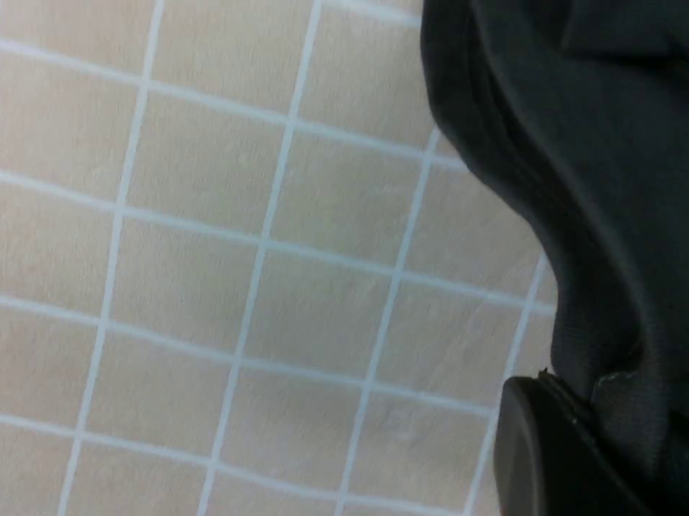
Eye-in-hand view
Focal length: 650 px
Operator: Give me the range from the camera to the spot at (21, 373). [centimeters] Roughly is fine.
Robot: 22
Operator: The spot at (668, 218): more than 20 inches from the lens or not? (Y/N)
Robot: N.
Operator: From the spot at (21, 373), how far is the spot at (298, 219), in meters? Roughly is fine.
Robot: 0.11
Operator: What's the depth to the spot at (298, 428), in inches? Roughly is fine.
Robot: 9
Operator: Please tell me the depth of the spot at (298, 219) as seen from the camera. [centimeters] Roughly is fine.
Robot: 23
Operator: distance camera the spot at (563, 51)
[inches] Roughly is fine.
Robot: 8
